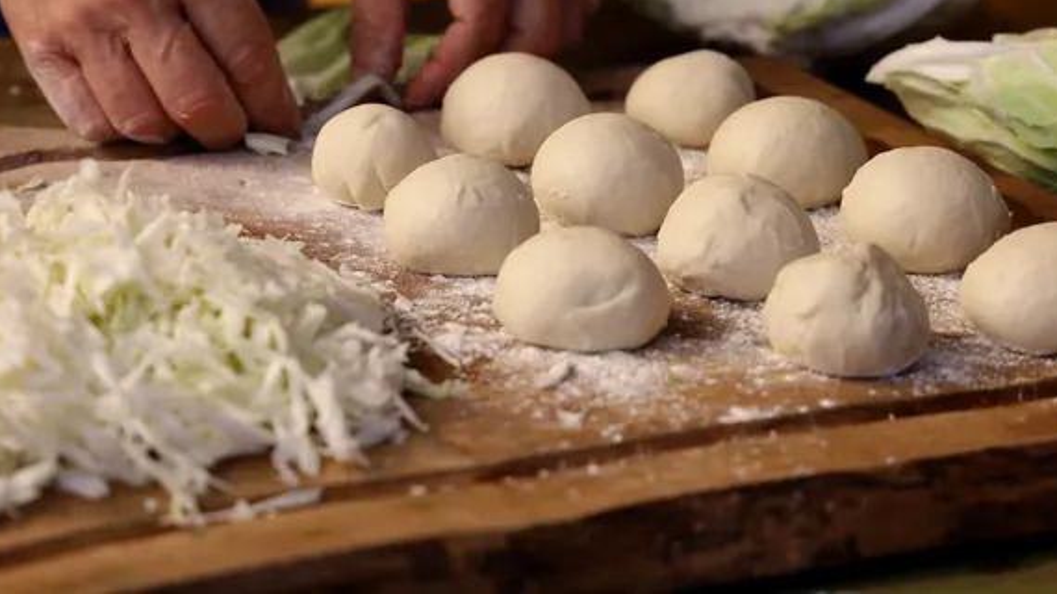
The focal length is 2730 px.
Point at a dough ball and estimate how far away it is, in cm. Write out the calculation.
Location: (581, 292)
Opposite edges: (496, 283), (668, 301)
Apparent size = √((668 − 496)² + (301 − 283)²) = 173 px
True size ≈ 5.9 cm
Distance = focal length × true size ÷ apparent size = 2730 × 5.9 ÷ 173 = 93.1 cm
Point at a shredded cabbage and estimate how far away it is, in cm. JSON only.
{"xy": [84, 361], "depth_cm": 86.8}
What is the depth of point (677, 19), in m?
1.362
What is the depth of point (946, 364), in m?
0.932
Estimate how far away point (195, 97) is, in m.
1.131
